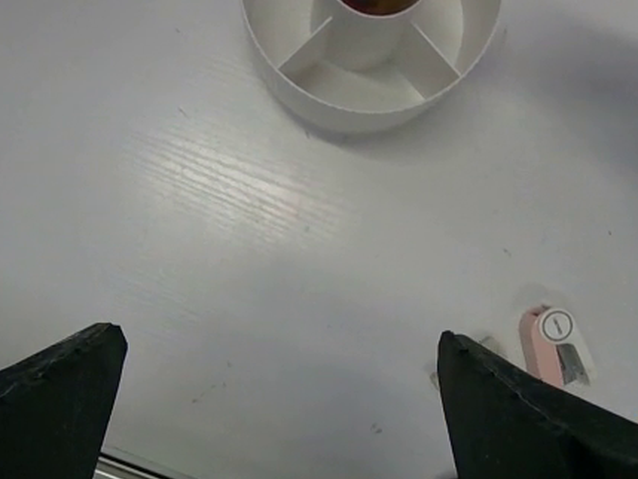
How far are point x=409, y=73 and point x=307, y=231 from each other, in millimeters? 128 millimeters
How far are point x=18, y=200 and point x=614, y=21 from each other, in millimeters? 449 millimeters
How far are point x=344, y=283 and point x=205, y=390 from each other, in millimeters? 127 millimeters
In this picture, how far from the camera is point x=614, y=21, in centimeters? 43.6 centimeters
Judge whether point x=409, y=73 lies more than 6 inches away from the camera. Yes
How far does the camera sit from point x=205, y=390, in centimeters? 41.8 centimeters
